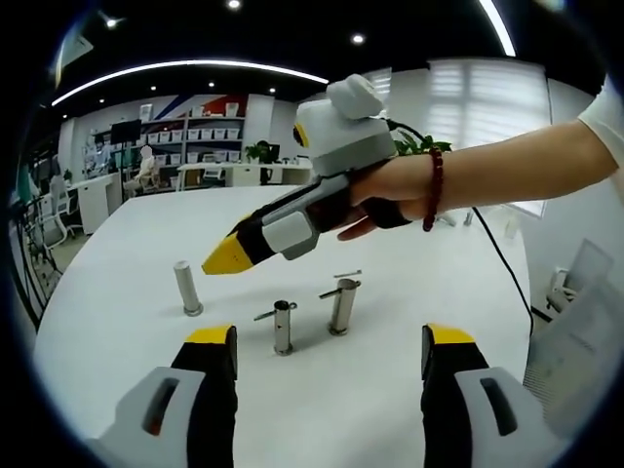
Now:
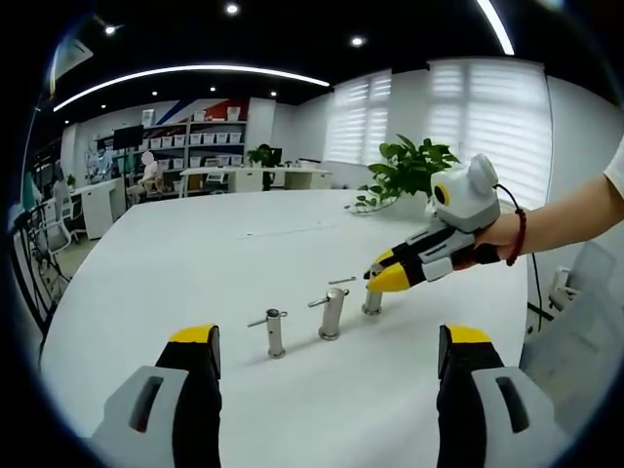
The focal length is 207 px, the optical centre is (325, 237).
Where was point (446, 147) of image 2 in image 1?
[447, 144]
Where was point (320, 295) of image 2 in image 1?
[330, 287]
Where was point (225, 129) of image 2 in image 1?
[223, 125]
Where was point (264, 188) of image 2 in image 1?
[262, 184]
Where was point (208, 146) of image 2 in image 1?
[205, 142]
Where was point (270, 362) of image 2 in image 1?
[278, 358]
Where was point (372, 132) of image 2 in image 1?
hidden
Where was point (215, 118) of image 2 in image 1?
[214, 114]
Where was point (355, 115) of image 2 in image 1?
hidden
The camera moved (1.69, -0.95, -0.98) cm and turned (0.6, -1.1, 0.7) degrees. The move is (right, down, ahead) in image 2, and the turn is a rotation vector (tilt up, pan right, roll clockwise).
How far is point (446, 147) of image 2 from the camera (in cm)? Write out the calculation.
In image 1: (447, 144)
Lens distortion: too large to triangulate
Estimated depth: about 67.4 cm
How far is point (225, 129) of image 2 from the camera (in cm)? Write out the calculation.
In image 1: (223, 125)
Lens distortion: too large to triangulate
Estimated depth: about 420.6 cm
